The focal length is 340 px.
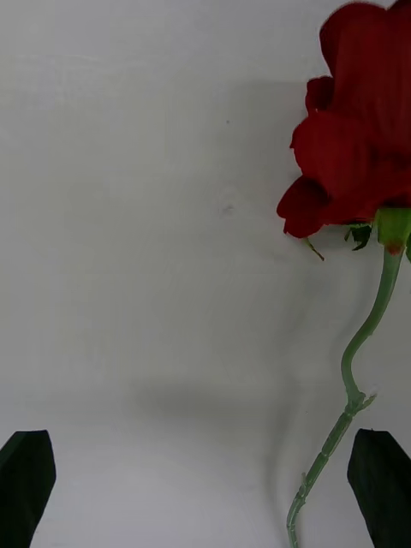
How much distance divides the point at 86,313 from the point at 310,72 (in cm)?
15.1

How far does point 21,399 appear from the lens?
192mm

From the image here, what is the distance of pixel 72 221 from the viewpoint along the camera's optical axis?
0.517 ft

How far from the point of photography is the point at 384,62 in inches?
3.48

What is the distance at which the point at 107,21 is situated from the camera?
131 millimetres

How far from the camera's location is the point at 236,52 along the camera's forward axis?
0.133m

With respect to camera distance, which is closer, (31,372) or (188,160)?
(188,160)

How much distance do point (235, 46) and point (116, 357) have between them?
0.156 metres

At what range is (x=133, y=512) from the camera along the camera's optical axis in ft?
0.716

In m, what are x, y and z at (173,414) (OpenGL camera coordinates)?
(-0.017, -0.081, -0.191)

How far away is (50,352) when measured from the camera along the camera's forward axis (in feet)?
0.593

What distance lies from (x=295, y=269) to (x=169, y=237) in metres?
0.062

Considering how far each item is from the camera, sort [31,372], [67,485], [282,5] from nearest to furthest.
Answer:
[282,5] < [31,372] < [67,485]

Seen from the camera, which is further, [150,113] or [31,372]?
[31,372]

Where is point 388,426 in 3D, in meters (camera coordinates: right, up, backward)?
(0.105, -0.087, -0.190)

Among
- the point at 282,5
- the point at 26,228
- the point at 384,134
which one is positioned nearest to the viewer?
the point at 384,134

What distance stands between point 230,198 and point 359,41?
0.074 m

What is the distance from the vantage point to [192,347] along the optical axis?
0.581 feet

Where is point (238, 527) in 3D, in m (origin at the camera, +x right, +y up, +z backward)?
(0.023, -0.168, -0.220)

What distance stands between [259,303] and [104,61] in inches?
4.99

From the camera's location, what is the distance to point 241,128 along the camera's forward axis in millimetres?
142

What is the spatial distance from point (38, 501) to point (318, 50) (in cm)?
18.3

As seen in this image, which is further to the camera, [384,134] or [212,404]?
[212,404]
